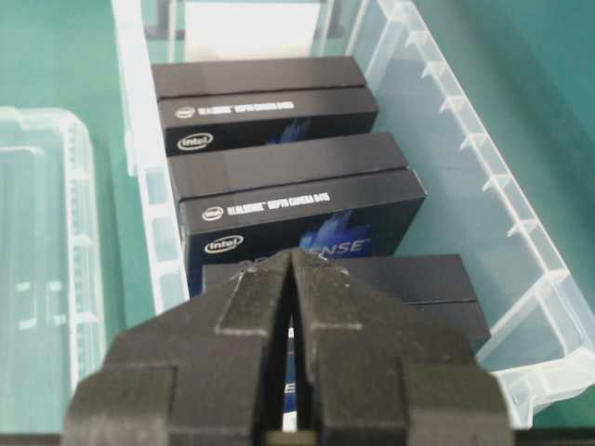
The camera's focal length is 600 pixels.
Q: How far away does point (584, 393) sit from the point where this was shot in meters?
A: around 0.419 meters
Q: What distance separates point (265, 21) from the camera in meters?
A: around 0.423 meters
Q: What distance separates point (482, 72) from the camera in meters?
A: around 0.600 meters
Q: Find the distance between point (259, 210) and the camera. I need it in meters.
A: around 0.334 meters
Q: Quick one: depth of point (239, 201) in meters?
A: around 0.335 meters
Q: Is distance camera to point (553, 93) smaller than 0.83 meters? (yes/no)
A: yes
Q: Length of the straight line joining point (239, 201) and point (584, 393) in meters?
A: around 0.279 meters
